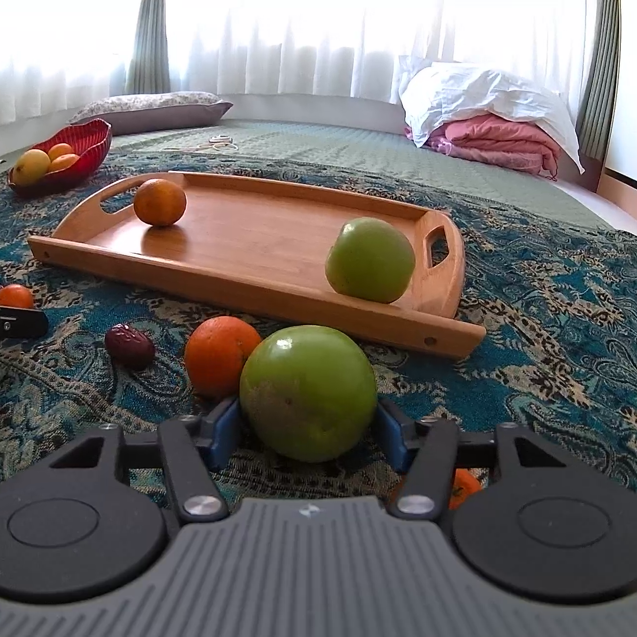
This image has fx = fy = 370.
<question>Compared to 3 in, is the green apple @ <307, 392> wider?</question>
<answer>No.</answer>
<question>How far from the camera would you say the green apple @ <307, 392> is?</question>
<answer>That's 10.9 cm.</answer>
